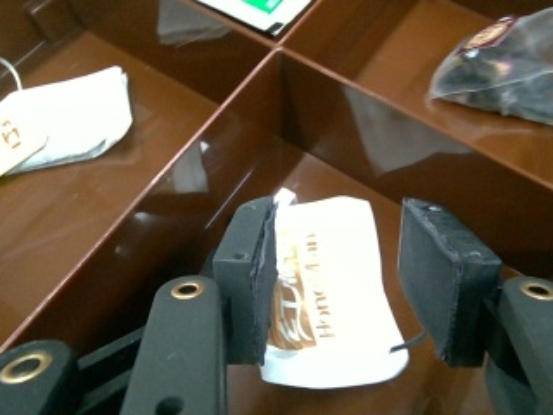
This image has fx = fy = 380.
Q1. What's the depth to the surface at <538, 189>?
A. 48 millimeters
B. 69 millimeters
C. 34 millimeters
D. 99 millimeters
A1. D.

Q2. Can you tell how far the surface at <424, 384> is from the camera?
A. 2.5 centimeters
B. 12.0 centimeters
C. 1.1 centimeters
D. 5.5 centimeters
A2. B.

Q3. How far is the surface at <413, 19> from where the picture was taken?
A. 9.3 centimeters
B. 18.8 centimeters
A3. B.

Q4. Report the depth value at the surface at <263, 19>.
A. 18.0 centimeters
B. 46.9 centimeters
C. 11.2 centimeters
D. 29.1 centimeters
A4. A.

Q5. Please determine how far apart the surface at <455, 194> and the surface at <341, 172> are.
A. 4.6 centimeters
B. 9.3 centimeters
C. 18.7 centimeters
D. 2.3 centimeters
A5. A.

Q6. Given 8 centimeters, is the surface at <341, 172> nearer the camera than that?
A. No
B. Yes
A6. A.

